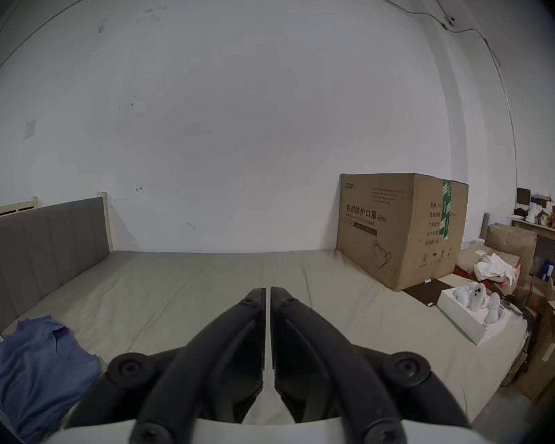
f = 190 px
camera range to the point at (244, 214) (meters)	1.111
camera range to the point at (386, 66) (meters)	1.059
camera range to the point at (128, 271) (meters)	0.742
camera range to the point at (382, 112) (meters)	1.135
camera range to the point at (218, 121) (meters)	0.966
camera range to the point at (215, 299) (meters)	0.648
